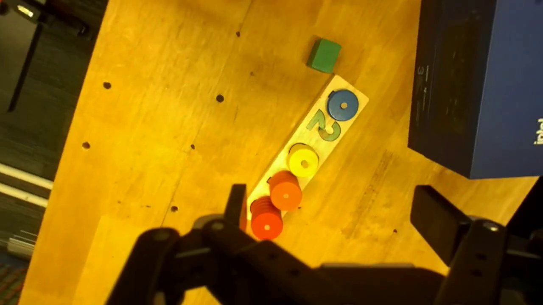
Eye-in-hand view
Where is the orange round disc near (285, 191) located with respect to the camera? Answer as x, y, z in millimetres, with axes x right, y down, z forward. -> (15, 43, 364)
